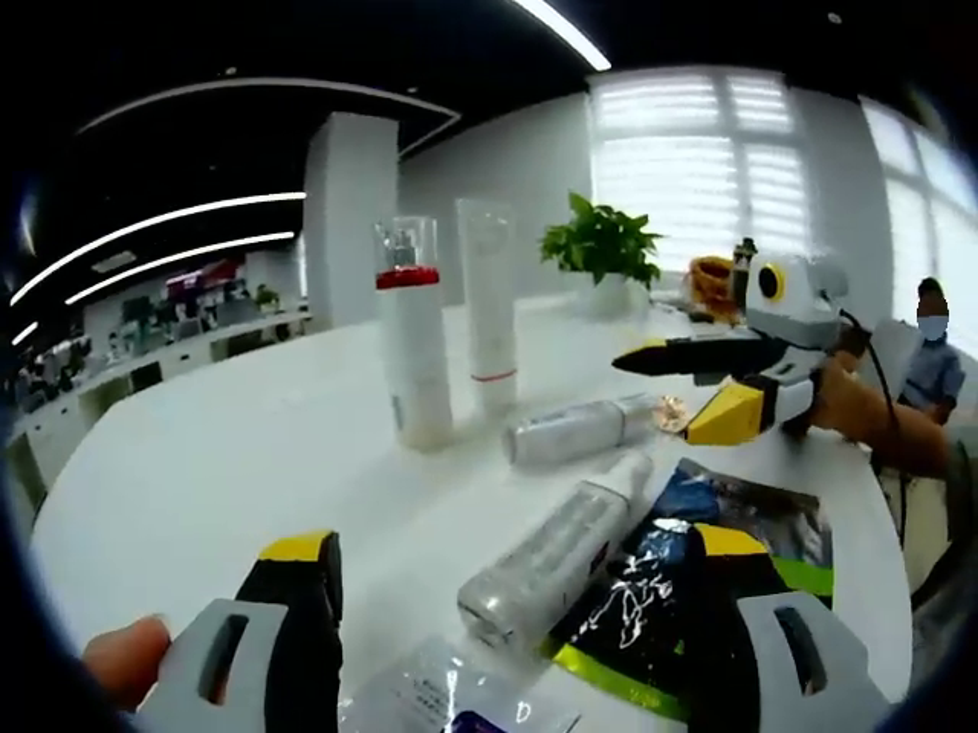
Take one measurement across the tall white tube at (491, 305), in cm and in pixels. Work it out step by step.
Physical size ≈ 4.0 cm
Endpoints: (467, 308), (513, 304)
Apparent size = √((513 - 467)² + (308 - 304)²) = 46 px
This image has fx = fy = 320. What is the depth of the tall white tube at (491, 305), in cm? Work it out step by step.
Depth = focal length · physical size / apparent size = 320 · 4.0 / 46 = 27.8 cm
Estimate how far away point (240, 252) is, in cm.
351.0
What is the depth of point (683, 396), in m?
0.312
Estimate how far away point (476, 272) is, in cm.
25.0
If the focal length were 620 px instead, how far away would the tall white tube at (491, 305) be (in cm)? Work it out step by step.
Depth = focal length · physical size / apparent size = 620 · 4.0 / 46 = 53.9 cm
